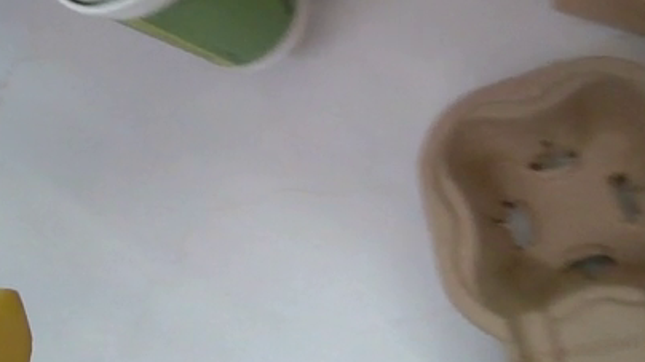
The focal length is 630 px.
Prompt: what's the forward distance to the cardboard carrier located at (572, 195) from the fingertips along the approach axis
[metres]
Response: 0.159 m along the approach axis.

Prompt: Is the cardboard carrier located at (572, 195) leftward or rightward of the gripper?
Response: My answer: right.

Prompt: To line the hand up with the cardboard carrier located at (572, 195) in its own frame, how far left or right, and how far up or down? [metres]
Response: You'd move 0.104 m to the right and 0.090 m down.

